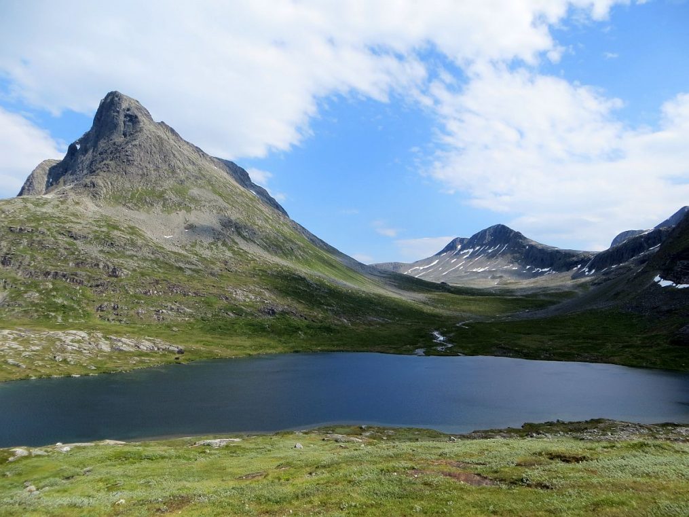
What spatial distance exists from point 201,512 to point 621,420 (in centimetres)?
7428

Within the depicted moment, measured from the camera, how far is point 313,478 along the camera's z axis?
31359 millimetres

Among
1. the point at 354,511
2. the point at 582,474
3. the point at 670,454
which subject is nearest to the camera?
the point at 354,511

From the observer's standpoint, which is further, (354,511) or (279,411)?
(279,411)

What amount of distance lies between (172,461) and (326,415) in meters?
37.4

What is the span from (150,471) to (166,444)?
1828 centimetres

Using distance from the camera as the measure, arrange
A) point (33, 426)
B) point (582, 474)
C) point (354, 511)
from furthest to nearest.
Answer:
point (33, 426)
point (582, 474)
point (354, 511)

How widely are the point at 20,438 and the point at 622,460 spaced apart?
259 feet

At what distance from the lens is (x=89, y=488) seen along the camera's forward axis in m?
34.3

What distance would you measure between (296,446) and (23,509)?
28.5 m

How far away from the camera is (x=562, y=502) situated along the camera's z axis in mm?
21172

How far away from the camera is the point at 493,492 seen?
24.2 metres

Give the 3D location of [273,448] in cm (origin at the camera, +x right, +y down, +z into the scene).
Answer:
(-927, 2488, 5100)

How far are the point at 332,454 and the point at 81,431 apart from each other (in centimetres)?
4777

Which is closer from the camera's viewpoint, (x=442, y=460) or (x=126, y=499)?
(x=126, y=499)

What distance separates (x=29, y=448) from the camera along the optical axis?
50844 mm

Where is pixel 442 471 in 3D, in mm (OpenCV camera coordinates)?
(7719, 16778, 30656)

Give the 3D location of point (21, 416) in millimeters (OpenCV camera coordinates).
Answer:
(-57534, 28162, 69125)

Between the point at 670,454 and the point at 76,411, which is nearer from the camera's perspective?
the point at 670,454

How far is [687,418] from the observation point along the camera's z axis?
70.4m

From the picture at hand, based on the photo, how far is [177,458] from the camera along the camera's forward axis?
149 feet

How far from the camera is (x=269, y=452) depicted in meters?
48.2

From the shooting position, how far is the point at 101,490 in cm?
3375
